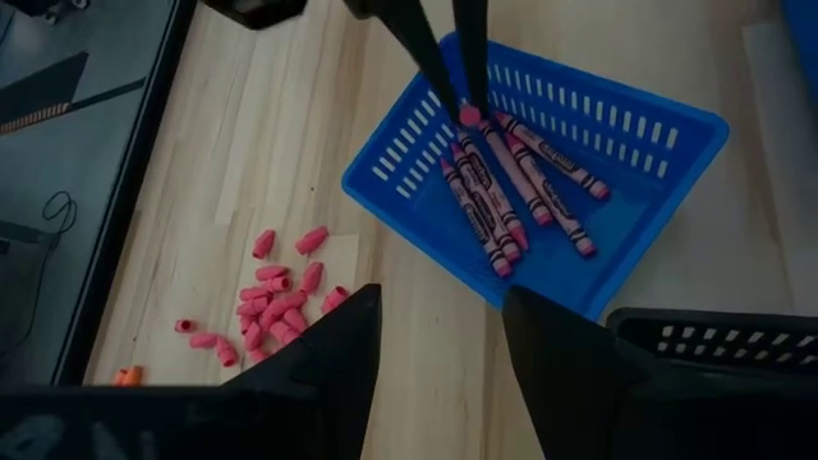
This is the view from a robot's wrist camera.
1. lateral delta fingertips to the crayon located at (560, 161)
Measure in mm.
right: 73 mm
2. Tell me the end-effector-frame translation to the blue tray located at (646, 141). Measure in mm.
right: 101 mm / up: 30 mm / forward: 103 mm
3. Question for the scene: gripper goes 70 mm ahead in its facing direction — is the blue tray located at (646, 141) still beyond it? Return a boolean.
true
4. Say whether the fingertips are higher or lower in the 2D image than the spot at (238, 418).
higher
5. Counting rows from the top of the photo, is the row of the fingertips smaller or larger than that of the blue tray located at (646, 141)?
larger
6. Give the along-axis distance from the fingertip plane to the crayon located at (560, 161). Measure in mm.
around 137 mm
